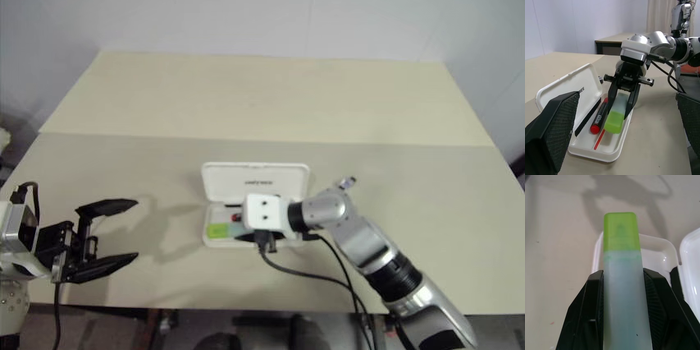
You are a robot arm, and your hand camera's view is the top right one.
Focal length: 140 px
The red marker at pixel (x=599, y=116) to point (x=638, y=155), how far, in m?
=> About 0.106 m.
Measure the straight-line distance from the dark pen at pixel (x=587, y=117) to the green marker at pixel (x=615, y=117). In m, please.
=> About 0.072 m.
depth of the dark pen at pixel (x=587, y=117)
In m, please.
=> About 0.291 m.
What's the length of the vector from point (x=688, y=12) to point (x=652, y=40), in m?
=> About 1.234 m.
